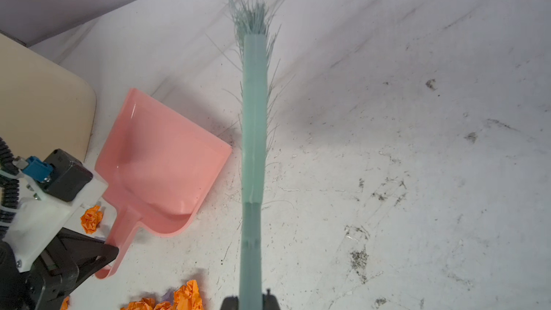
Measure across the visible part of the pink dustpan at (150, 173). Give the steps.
Real span ≈ 17.1 cm
Edges: (110, 244), (183, 116)
Span in pixels = sqrt((183 - 110)^2 + (244 - 116)^2) = 147 px
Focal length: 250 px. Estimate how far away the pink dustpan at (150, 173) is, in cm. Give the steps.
Distance from the camera = focal length * real span / span in pixels = 250 * 17.1 / 147 = 29.1 cm
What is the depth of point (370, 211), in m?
0.236
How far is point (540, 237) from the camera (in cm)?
18.6
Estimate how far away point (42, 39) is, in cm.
58.5
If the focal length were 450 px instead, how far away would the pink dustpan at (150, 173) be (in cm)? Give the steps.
Distance from the camera = focal length * real span / span in pixels = 450 * 17.1 / 147 = 52.3 cm
